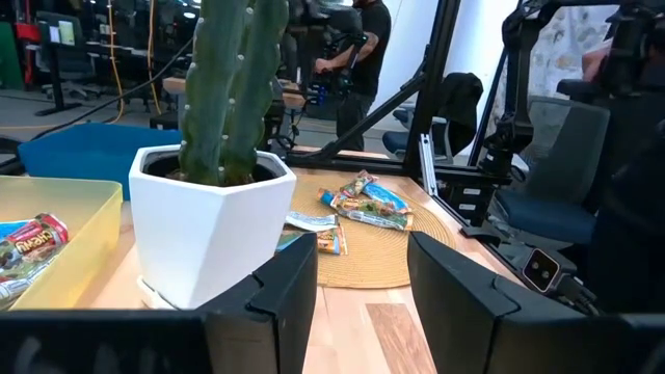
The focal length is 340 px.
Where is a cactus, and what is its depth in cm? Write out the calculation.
Position in the image: (241, 25)
Opposite edges: (188, 81), (271, 98)
Span in the image = sqrt((271 - 188)**2 + (98 - 81)**2) = 85 px
Actual span ~ 6.5 cm
Depth = focal length * actual span / span in the image = 340 * 6.5 / 85 = 26.0 cm
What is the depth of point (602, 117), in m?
1.932
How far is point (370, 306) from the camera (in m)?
0.378
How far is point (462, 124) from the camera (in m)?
2.599
